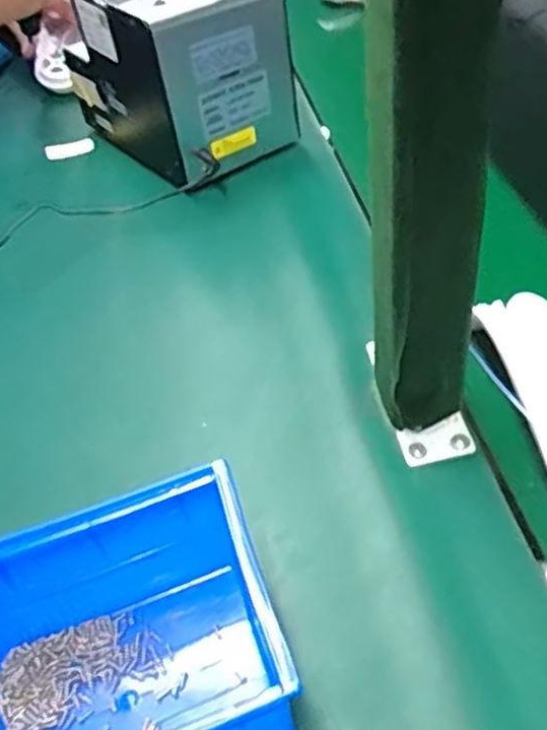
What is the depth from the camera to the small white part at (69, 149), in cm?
65.6
